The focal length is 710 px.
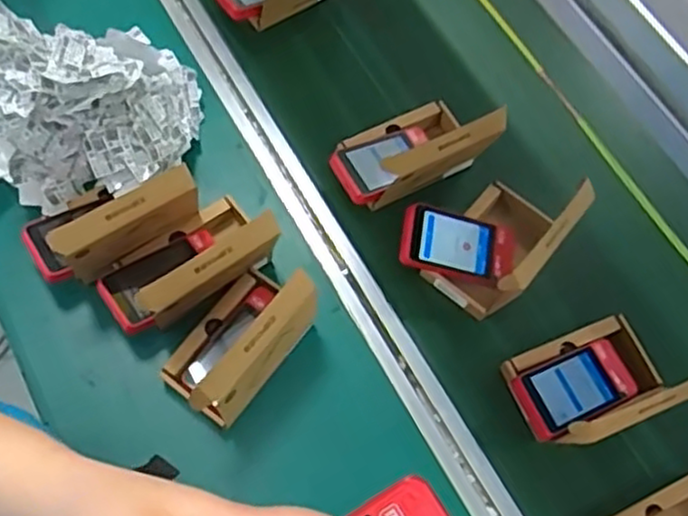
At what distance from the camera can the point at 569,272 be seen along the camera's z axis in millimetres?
745

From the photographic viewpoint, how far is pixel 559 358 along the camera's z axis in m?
0.71

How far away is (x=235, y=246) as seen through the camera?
617 millimetres

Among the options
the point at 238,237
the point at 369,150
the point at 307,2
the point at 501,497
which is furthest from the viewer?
the point at 307,2

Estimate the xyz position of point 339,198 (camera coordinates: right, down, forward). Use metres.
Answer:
(-0.005, -0.064, 0.770)

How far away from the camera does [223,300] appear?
0.68 metres

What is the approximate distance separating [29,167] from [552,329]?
0.56 meters

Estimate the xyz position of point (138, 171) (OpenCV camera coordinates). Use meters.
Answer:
(-0.195, -0.082, 0.675)

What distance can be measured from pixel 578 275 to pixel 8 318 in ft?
1.90

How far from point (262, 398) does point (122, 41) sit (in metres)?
0.39

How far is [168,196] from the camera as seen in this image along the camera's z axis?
63.3 centimetres

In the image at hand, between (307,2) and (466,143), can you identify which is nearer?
(466,143)

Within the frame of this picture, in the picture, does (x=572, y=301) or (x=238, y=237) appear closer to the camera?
(x=238, y=237)

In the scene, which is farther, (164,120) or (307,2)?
(307,2)

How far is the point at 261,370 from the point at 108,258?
7.75 inches

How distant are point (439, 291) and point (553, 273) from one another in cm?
12.0

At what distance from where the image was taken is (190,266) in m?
0.60

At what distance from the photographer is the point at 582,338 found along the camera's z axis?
2.389 ft

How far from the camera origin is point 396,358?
71.5cm

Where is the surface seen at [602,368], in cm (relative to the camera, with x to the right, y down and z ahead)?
(25.9, 11.1, 71.6)

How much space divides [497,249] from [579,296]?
0.10 meters

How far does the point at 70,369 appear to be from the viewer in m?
0.68

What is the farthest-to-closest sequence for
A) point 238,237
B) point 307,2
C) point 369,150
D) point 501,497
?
point 307,2 > point 369,150 > point 501,497 > point 238,237
